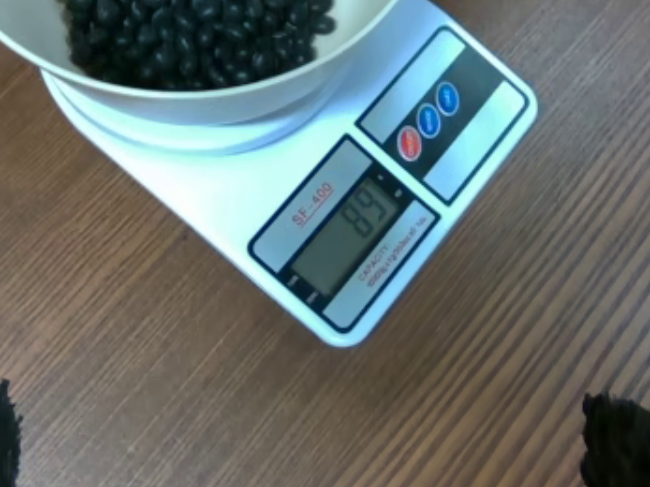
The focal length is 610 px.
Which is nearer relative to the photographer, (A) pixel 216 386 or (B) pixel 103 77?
(B) pixel 103 77

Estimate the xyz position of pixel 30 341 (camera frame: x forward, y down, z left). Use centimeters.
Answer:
(25.9, 4.2, 12.6)

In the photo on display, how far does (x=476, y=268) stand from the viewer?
0.932ft

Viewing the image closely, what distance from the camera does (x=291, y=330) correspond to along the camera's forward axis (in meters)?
0.271

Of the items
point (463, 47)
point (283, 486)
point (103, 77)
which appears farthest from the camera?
point (463, 47)

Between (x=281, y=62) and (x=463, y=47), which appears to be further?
(x=463, y=47)

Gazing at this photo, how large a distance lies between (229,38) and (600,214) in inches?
7.60

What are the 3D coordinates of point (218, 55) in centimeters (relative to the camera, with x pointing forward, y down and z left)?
(23.3, -7.4, 4.2)

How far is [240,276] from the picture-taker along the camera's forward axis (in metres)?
0.273

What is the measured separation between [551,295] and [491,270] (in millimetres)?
30

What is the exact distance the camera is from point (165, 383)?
0.261m

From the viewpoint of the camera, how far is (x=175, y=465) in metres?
0.256

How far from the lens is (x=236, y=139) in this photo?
24.6 cm

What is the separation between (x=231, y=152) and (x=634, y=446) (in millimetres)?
198

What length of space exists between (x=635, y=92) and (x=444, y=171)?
0.398 feet

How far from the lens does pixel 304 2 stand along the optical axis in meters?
0.246

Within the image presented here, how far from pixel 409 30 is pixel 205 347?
6.71 inches

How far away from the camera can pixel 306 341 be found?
0.270 meters

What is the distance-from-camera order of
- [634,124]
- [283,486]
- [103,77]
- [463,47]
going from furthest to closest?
[634,124] → [463,47] → [283,486] → [103,77]

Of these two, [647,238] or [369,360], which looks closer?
[369,360]

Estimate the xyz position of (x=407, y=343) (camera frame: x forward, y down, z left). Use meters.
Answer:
(0.275, 0.044, -0.036)

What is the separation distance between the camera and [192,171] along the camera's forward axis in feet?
0.838
